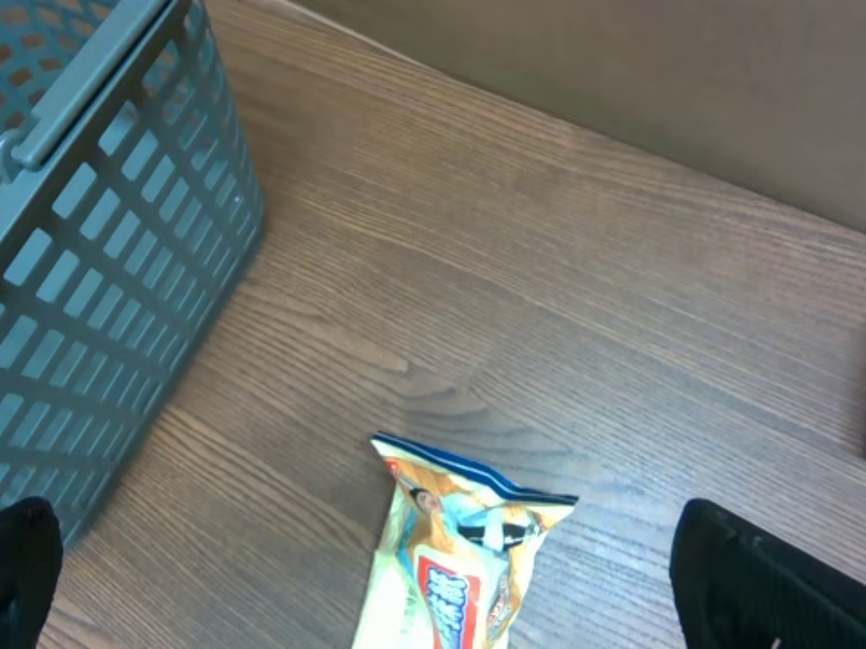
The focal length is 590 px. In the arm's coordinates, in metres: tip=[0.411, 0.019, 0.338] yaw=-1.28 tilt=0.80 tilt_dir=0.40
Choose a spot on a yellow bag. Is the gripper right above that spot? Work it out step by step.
Yellow bag: pixel (468, 521)
Spot straight below the gripper: (402, 533)
Gap right in the image ≈ 0.042 m
Gap up in the image ≈ 0.007 m
Image right, in the arm's axes = (cos(yaw), sin(yaw)) = (cos(-1.28), sin(-1.28)) = (0.287, -0.958)
Image up, in the arm's axes = (-sin(yaw), cos(yaw)) = (0.958, 0.287)
Move = gap right * image right + gap up * image up = 0.042 * (0.287, -0.958) + 0.007 * (0.958, 0.287) = (0.019, -0.038) m
Goal = tip + move = (0.411, 0.019) + (0.019, -0.038) = (0.430, -0.019) m
Distance to move = sqrt(0.019^2 + (-0.038)^2) = 0.042 m
Lined up (within 0.02 m)? 0.042 >= 0.02, so no
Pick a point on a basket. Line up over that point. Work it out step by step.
Basket: pixel (18, 195)
Spot straight below the gripper: (402, 533)
Gap right in the image ≈ -0.136 m
Gap up in the image ≈ 0.119 m
Image right, in the arm's axes = (cos(yaw), sin(yaw)) = (cos(-1.28), sin(-1.28)) = (0.287, -0.958)
Image up, in the arm's axes = (-sin(yaw), cos(yaw)) = (0.958, 0.287)
Move = gap right * image right + gap up * image up = -0.136 * (0.287, -0.958) + 0.119 * (0.958, 0.287) = (0.075, 0.164) m
Goal = tip + move = (0.411, 0.019) + (0.075, 0.164) = (0.486, 0.183) m
Distance to move = sqrt(0.075^2 + 0.164^2) = 0.180 m
Lined up to begin with (within 0.02 m)? 0.180 >= 0.02, so no
